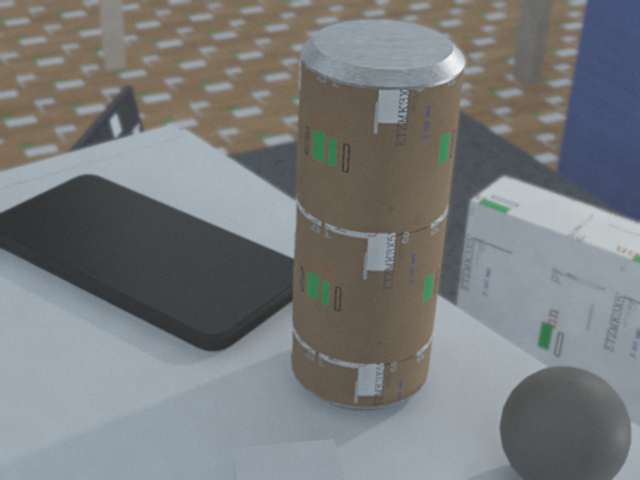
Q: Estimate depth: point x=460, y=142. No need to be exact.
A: around 153 cm
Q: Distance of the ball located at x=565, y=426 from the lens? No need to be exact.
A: around 32 cm
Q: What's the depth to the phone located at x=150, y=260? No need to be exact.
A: around 45 cm
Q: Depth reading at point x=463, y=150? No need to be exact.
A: around 151 cm
